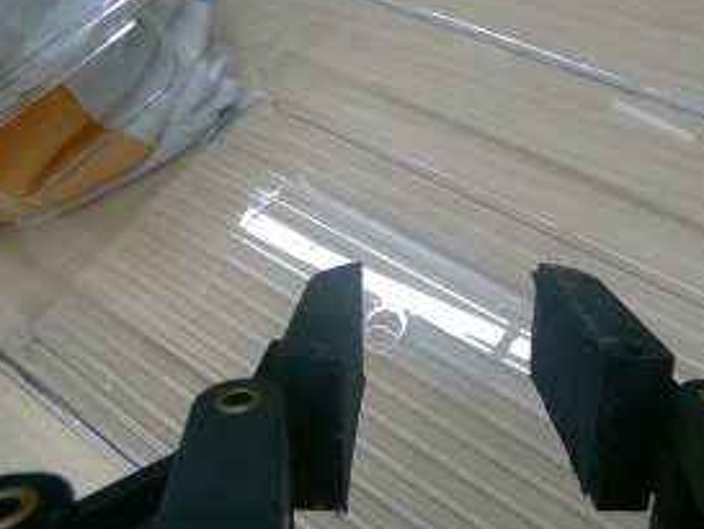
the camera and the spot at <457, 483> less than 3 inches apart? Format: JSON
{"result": false}

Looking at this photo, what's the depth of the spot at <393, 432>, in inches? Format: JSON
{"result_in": 7.4}

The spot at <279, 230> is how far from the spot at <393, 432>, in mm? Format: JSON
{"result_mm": 97}

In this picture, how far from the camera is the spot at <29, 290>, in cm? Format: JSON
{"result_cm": 23.9}

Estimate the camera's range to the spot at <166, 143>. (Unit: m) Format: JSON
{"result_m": 0.261}

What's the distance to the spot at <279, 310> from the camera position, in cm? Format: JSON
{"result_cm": 21.8}

